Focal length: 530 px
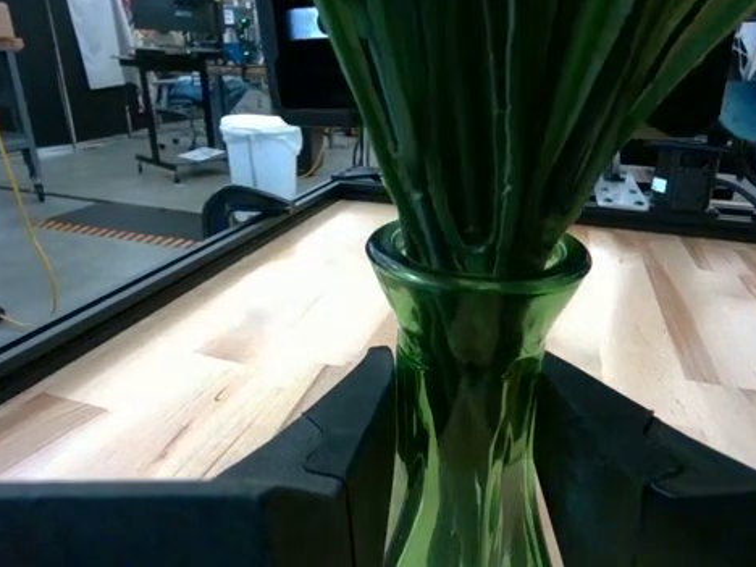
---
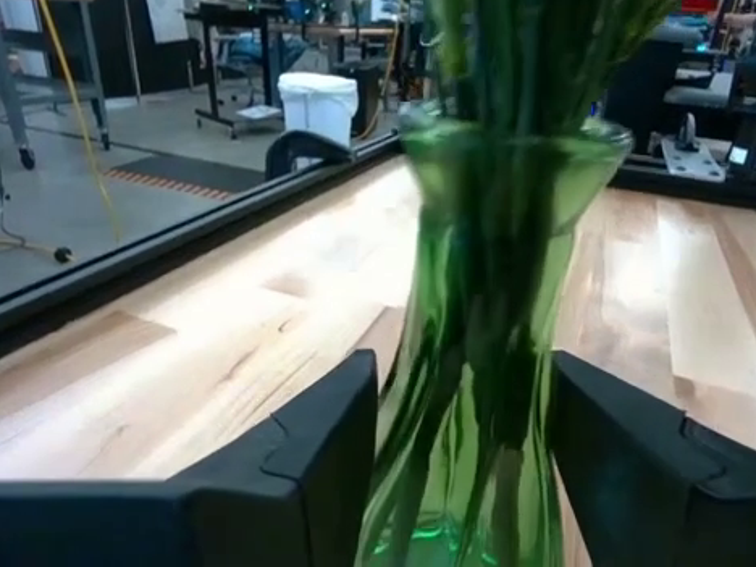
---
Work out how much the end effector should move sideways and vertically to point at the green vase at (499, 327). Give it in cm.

0.4 cm right and 1.8 cm up.

